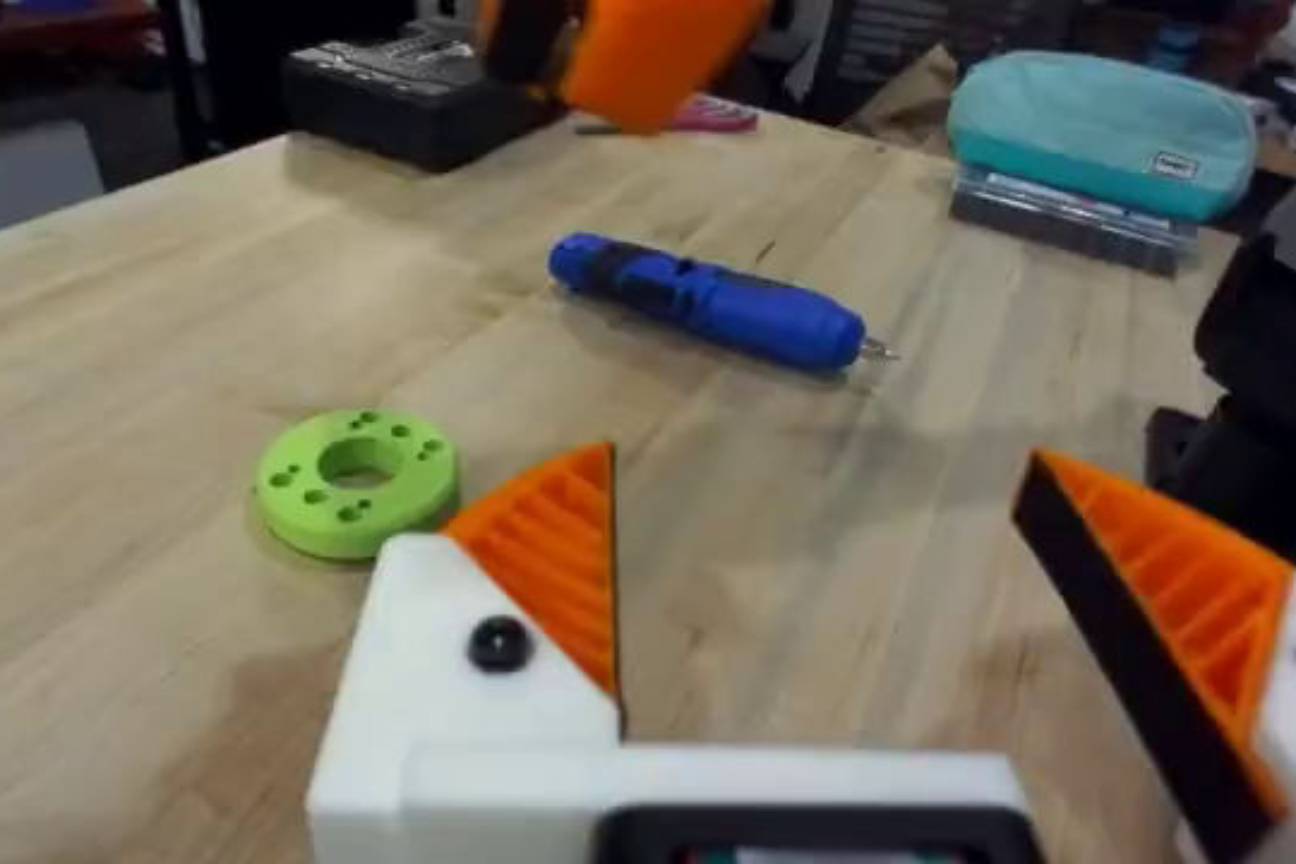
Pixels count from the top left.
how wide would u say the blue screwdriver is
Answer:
I'd say 4.2cm.
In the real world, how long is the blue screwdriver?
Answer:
23.3cm or so.
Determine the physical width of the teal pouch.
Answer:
11.5cm
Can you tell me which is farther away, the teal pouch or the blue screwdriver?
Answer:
That's the teal pouch.
